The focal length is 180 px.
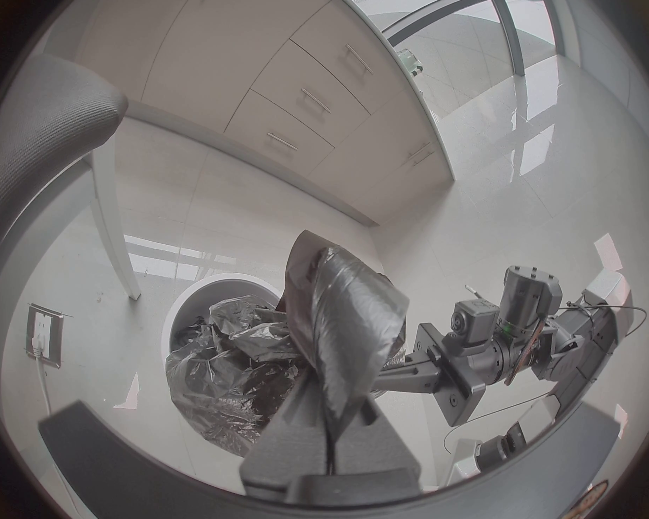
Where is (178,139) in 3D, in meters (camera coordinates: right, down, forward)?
(-0.626, -0.515, 0.557)

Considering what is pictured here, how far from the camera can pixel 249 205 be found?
70.8 centimetres

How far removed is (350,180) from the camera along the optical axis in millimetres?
978

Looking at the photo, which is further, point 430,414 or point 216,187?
point 430,414

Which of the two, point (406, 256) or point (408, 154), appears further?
point (406, 256)

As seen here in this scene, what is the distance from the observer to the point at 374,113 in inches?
25.14

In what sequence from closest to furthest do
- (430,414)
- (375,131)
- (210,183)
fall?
(210,183)
(375,131)
(430,414)

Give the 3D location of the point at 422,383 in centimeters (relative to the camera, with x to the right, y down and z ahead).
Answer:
(8.3, 10.6, 12.4)

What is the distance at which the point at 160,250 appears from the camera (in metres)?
0.394

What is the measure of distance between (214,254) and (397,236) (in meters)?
1.213

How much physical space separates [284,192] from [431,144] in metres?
0.844

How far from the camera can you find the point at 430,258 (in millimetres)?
1108

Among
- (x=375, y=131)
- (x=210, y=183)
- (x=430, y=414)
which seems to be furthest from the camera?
(x=430, y=414)

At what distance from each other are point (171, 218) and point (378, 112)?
88.6 centimetres

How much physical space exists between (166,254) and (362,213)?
1.171m

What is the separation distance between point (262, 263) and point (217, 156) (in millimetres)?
550

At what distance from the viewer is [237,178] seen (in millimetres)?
721

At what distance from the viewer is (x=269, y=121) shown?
0.608m

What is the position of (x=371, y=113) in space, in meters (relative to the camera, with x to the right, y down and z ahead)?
(0.200, -0.629, 0.641)

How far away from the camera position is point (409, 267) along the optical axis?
3.945 feet

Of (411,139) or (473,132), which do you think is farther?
(473,132)

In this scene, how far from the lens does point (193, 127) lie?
563mm

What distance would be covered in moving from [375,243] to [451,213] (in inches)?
24.57
